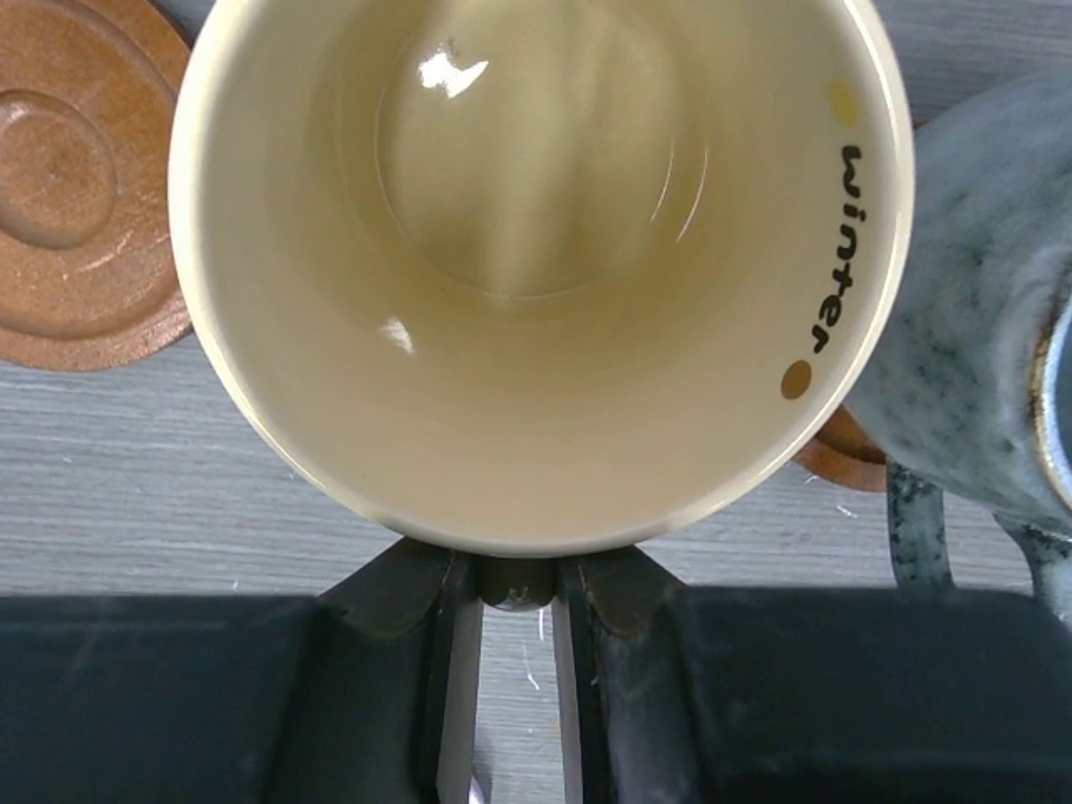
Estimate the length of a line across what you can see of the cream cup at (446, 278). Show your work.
True span ≈ 8.7 cm
Edge pixels: (180, 278), (900, 278)
Span in pixels = 900 - 180 = 720 px
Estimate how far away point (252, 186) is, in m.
0.09
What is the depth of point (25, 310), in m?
0.18
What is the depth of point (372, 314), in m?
0.12
